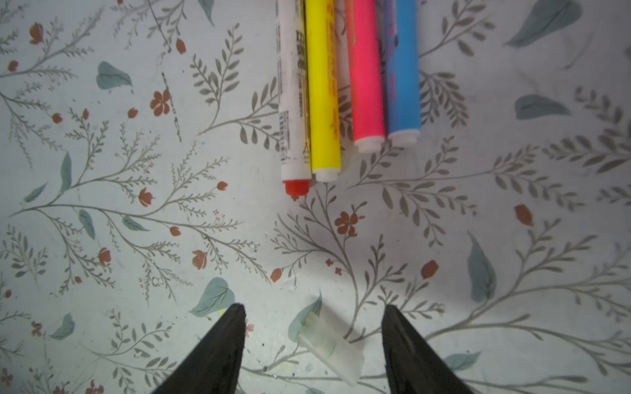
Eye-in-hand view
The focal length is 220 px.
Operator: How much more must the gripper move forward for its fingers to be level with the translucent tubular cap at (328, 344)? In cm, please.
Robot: 1.4
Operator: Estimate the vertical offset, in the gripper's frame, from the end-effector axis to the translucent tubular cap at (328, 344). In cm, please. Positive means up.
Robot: -4.2
